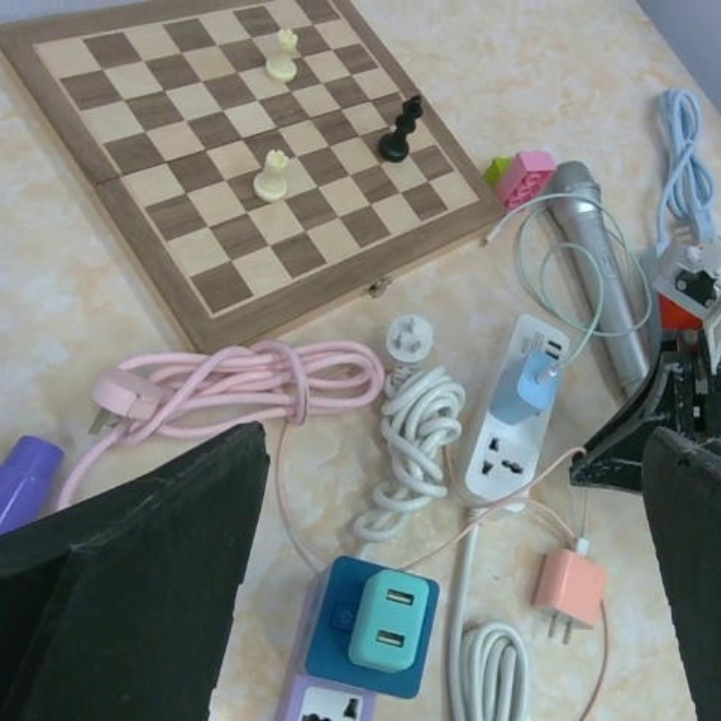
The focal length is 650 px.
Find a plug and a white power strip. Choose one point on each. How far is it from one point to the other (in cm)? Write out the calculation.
Plug: at (567, 594), depth ≈ 44.5 cm
White power strip: at (500, 451), depth ≈ 46.7 cm
Gap across the image ≈ 10.5 cm
Depth gap = 46.7 - 44.5 = 2.2 cm
Straight-line distance = √(gap across the image² + depth gap²) = √(10.5² + 2.2²) = 10.7 cm
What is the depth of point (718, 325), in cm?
38.6
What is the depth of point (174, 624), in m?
0.103
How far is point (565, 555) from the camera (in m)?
0.459
